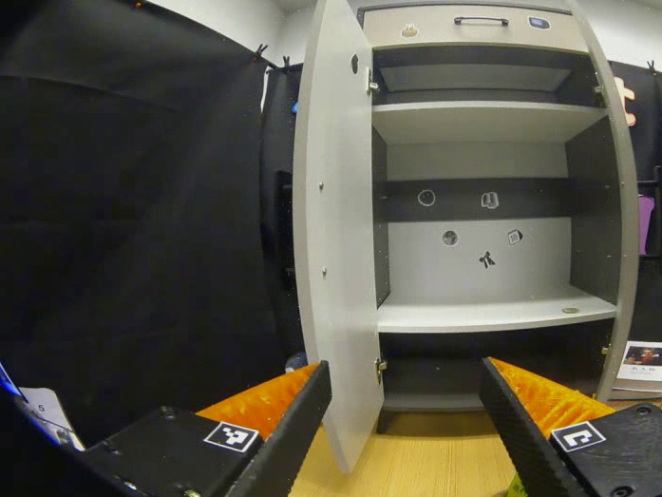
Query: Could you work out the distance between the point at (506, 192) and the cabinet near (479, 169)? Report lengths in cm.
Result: 9.4 cm
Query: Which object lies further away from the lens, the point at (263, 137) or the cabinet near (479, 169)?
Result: the point at (263, 137)
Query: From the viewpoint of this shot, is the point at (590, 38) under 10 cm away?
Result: no
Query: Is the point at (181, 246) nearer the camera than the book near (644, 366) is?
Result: no
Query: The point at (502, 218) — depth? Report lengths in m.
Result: 0.638 m
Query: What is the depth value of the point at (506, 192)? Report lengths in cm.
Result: 62.7 cm
